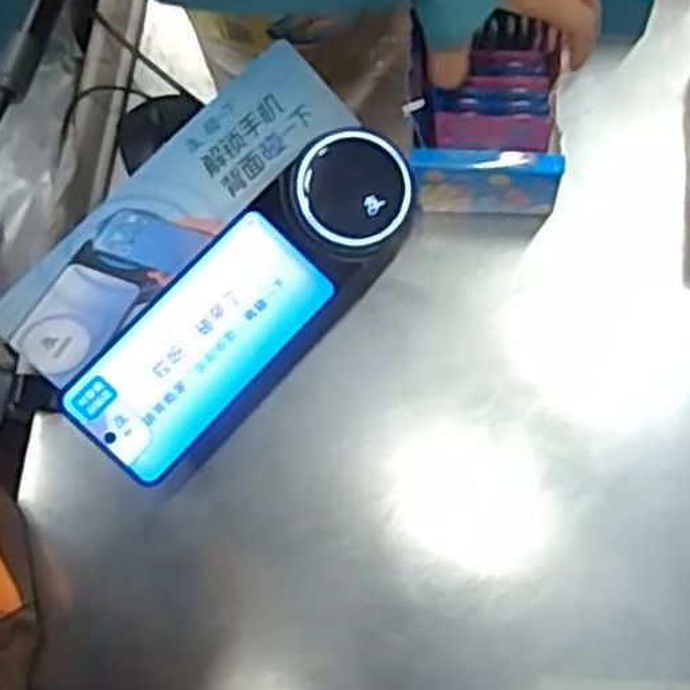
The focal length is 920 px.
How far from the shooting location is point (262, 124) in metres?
0.540

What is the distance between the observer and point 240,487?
0.568 metres

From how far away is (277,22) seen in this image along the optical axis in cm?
55.3

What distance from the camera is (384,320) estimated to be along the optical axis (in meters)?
0.584

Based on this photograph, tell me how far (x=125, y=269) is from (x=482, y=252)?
0.222 metres

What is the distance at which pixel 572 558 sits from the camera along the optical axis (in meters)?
0.544

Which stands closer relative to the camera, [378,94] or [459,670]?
[459,670]

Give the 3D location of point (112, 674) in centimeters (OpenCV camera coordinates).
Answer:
(-13.1, 18.5, 55.1)

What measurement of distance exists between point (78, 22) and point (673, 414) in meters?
0.496

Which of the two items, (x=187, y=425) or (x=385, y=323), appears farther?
(x=385, y=323)

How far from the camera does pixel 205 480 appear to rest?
571 millimetres

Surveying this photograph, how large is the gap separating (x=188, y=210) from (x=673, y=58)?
34.4 cm

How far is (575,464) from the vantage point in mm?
560

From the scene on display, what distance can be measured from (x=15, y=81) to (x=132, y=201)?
0.154 meters

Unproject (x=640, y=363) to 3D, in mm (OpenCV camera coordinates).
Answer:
(186, 11, 572)

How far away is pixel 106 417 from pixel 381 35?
12.46 inches

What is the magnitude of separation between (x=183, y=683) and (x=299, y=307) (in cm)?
22.2

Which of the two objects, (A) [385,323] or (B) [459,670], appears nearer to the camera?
(B) [459,670]

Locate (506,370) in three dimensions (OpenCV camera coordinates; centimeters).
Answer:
(10.0, 1.5, 57.0)

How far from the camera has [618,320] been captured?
57.6 centimetres

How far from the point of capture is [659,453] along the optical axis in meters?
0.560
